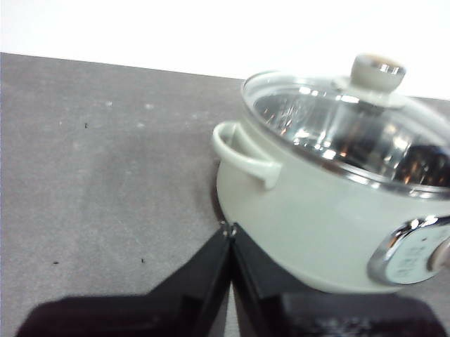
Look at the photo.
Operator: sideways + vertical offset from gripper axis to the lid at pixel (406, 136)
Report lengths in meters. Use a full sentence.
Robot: It's 0.208 m to the right and 0.025 m down in the gripper's frame.
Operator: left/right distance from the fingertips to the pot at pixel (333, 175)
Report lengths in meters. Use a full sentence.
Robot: The left/right displacement of the pot at pixel (333, 175) relative to the tool tip is 0.074 m to the right.
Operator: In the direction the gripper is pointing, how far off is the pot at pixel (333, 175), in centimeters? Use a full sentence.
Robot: Ignoring sideways offset, the pot at pixel (333, 175) is ahead of the fingertips along the gripper's pointing direction by 9.7 cm.
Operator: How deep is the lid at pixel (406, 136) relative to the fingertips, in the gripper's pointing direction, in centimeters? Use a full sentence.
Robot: In the pointing direction, the distance still to close between the jaws and the lid at pixel (406, 136) is 25.3 cm.
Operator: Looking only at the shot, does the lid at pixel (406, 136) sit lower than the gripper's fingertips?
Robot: No.
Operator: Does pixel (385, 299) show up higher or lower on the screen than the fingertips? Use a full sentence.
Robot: In the image, pixel (385, 299) appears lower than the fingertips.
